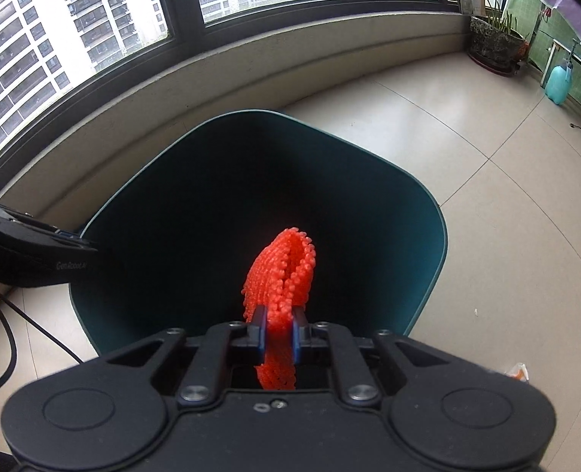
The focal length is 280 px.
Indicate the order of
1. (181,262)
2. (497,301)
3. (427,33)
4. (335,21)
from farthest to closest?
1. (427,33)
2. (335,21)
3. (497,301)
4. (181,262)

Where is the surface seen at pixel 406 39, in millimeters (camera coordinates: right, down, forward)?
(431, -724, 787)

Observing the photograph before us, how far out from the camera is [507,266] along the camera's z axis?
1.446ft

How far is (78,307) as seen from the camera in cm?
14.6

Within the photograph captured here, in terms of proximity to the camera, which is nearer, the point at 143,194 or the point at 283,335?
the point at 283,335

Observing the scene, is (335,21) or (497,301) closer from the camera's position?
(497,301)

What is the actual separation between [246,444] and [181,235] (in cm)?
26.8

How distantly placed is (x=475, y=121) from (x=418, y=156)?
0.33 meters

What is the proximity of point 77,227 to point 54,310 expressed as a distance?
223 mm

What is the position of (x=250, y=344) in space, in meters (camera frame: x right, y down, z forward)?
(-0.013, 0.036, 0.090)

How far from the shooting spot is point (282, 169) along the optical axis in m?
0.29

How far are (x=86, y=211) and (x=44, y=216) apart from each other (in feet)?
0.38

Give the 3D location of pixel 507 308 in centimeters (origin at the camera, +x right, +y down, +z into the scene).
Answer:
(40.6, 12.9, 39.8)

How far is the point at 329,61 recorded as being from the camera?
698 mm

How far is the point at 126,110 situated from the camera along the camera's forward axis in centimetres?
48.0

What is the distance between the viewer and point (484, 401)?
0.04 meters

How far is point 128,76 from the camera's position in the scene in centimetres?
45.7

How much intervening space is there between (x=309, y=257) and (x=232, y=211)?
0.19 m

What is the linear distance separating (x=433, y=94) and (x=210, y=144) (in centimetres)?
82.2

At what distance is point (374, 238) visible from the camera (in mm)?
255

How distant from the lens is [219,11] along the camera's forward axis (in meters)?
0.50

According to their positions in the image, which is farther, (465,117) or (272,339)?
(465,117)

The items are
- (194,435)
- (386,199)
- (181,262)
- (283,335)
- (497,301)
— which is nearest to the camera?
(194,435)
